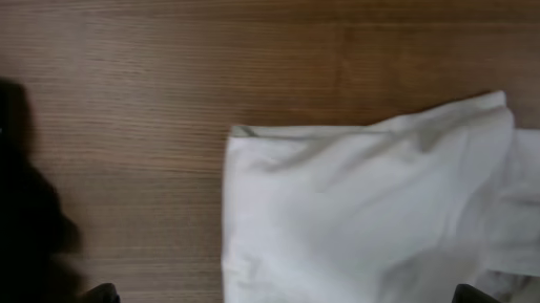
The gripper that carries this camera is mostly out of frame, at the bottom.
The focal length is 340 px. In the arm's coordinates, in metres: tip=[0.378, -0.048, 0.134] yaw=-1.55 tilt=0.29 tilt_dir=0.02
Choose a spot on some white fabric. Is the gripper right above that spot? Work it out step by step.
White fabric: pixel (415, 204)
Going straight down, the gripper lands at: (287, 194)
Error right in the image ≈ 0.091 m
Error up in the image ≈ -0.006 m
Image right, in the arm's axes = (cos(yaw), sin(yaw)) = (cos(-1.55), sin(-1.55)) = (0.021, -1.000)
Image up, in the arm's axes = (-sin(yaw), cos(yaw)) = (1.000, 0.021)
Move = error right × image right + error up × image up = 0.091 × (0.021, -1.000) + (-0.006) × (1.000, 0.021) = (-0.004, -0.091) m
Target = tip + move = (0.378, -0.048) + (-0.004, -0.091) = (0.374, -0.139) m
Length of the move = √((-0.004)² + (-0.091)²) = 0.091 m
Lined up (within 0.02 m)? 0.091 ≥ 0.02, so no
